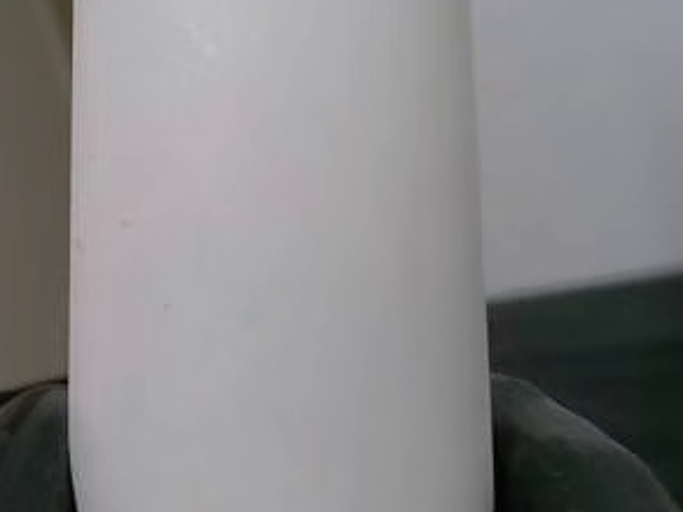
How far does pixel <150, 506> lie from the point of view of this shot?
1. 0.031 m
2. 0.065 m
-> 2. 0.065 m
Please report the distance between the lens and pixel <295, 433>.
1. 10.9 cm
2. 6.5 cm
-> 2. 6.5 cm
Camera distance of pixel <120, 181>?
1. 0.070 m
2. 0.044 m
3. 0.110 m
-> 1. 0.070 m
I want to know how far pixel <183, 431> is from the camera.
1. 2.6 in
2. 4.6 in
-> 1. 2.6 in
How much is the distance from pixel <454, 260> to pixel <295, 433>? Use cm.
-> 1.9 cm.
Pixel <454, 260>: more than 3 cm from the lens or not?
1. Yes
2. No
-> 1. Yes
